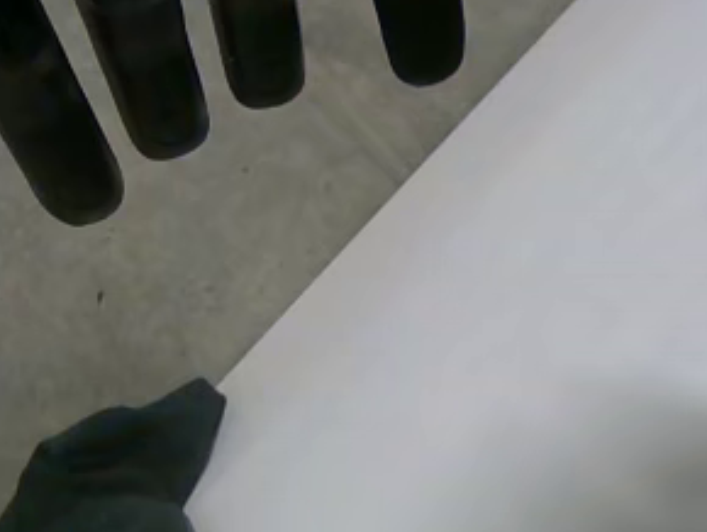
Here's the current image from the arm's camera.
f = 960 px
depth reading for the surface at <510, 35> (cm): 71
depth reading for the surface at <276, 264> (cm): 68
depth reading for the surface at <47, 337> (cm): 65
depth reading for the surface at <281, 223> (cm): 68
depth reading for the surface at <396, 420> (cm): 39
